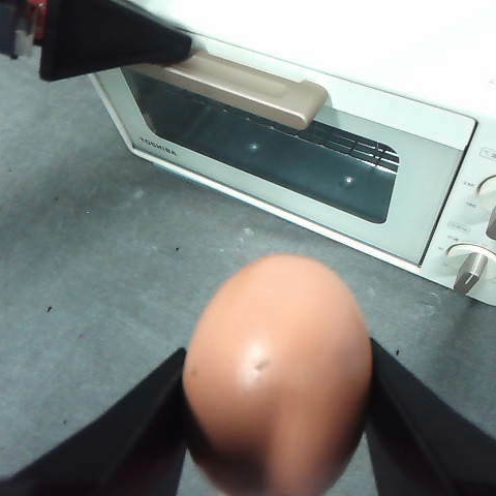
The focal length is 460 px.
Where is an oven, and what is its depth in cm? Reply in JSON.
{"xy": [369, 134], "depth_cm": 27.5}
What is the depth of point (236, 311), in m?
0.091
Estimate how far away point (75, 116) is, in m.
0.535
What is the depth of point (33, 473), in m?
0.068
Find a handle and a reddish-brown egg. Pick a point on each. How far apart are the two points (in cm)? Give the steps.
Handle: at (244, 88), depth: about 25.9 cm
Reddish-brown egg: at (276, 382), depth: about 8.3 cm
Offset in the image plane: about 11.3 cm
Depth offset = 25.9 - 8.3 = 17.6 cm
Total distance = sqrt(offset in the image plane^2 + depth offset^2) = sqrt(11.3^2 + 17.6^2) = 20.9 cm
